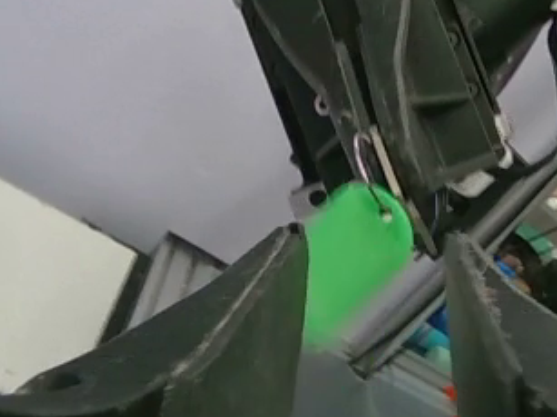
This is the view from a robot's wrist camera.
(1) How far is the spot at pixel (233, 387) from me, looking through this camera?
Solution: 95 millimetres
(2) Give me the depth of the spot at pixel (336, 376).
Solution: 902 millimetres
(3) I'm checking: the spot at pixel (278, 129) further than 2000 millimetres from the camera?
Solution: no
(4) The spot at pixel (539, 374) or the spot at pixel (465, 260), which one's closer?
Solution: the spot at pixel (539, 374)
(5) Which is farther from the spot the photo was taken from, the spot at pixel (4, 278) or the spot at pixel (104, 388)?
Solution: the spot at pixel (4, 278)
